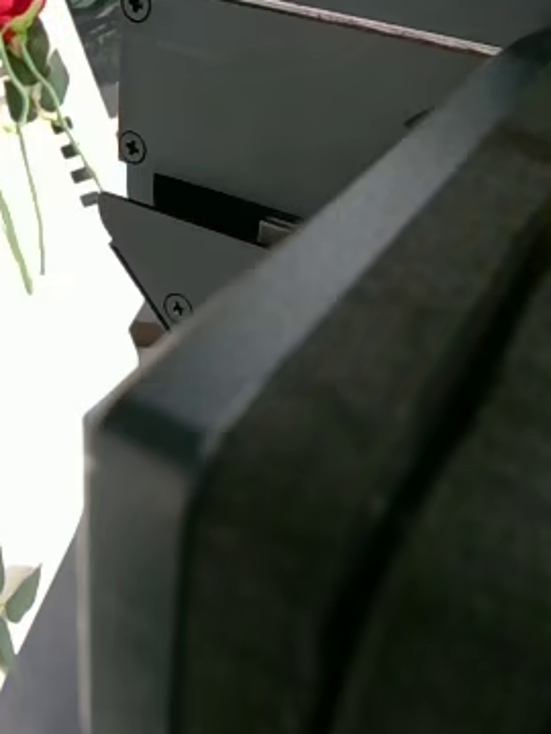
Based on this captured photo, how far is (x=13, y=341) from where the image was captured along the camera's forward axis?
2.228 ft

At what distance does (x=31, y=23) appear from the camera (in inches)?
26.07

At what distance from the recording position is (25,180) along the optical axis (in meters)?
0.74

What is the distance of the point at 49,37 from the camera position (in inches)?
27.92

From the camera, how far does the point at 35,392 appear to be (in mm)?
718

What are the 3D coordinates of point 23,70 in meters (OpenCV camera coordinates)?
(-0.219, -0.258, 0.680)

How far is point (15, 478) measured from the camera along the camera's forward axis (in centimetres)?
64.6

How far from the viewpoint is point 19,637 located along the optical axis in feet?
1.93

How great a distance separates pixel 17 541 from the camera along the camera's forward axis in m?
0.63

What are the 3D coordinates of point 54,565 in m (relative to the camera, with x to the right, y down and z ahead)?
(-0.179, 0.160, 0.667)

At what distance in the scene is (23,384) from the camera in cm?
70.1
